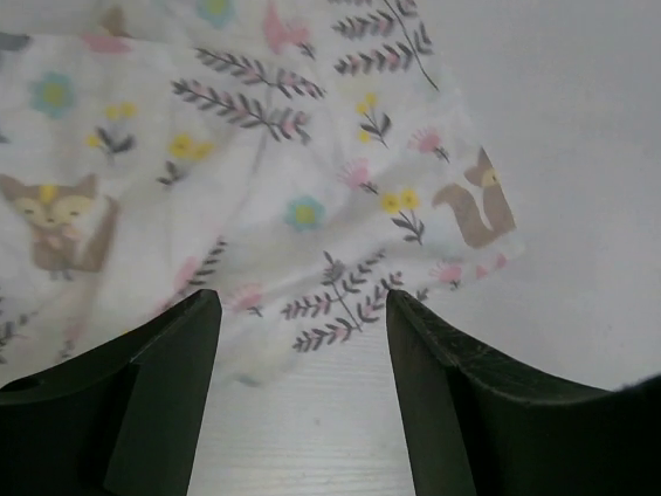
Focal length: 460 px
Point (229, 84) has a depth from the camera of 28 centimetres.
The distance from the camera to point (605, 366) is 35 centimetres.
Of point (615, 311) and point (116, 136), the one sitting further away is point (615, 311).
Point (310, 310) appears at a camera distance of 29 centimetres.
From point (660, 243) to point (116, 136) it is 40 centimetres.
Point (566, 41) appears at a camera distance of 34 centimetres.
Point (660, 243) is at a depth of 37 centimetres.
